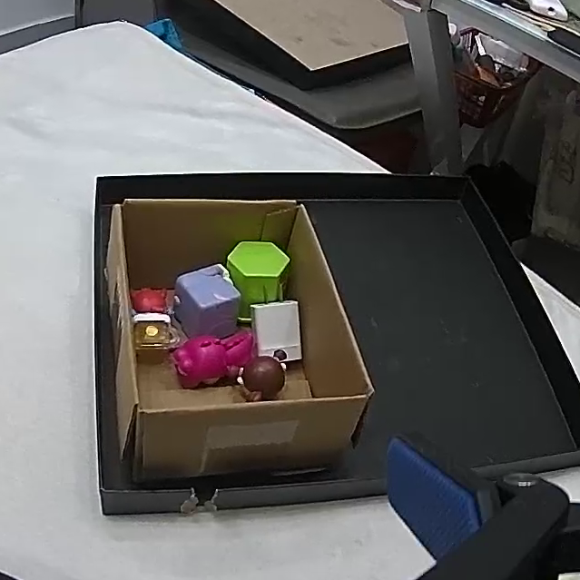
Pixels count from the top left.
Moving the flat black tray near (435,311) toward the cardboard box near (253,429): is that a move to the left or to the right in this view? -> left
Does the lilac cube near (208,302) have a width below 0.03 metres? True or false? -> false
In image coordinates, is the flat black tray near (435,311) located right or left of the white cube near (278,327)? -> right
Which is it in the photo: is the lilac cube near (208,302) to the left or to the right of the flat black tray near (435,311)? -> left
If the green hexagonal block near (258,268) is the reference, is the black box lid closer to the camera or farther away? -> farther
Relative position in the image: is the flat black tray near (435,311) right or left of the black box lid? -> right
If the robot picked up the cardboard box near (253,429), which way would it have to carry it in the image to reach the black box lid, down or up? -> up
Is the cardboard box near (253,429) supposed to come closer to the camera or go farther from the camera to get to the flat black tray near (435,311)? -> farther
